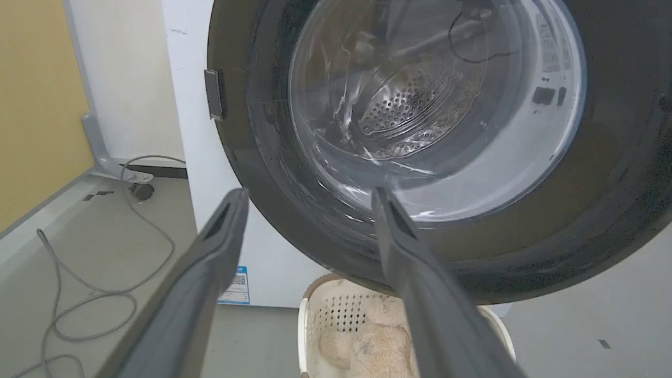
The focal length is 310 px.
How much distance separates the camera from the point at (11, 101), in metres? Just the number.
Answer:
0.697
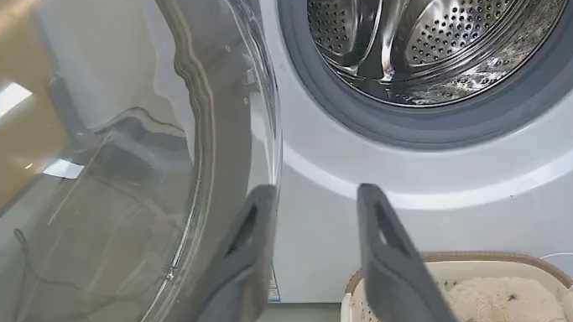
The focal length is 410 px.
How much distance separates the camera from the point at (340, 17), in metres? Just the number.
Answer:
0.812
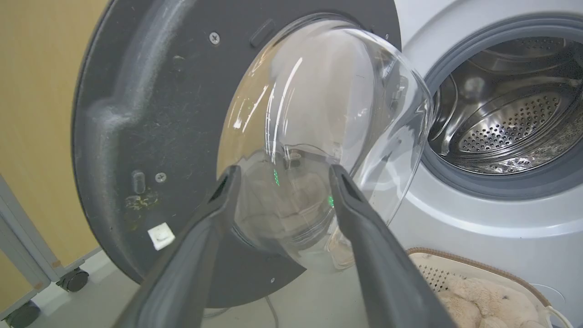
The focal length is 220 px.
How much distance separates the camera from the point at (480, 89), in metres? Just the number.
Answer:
0.706
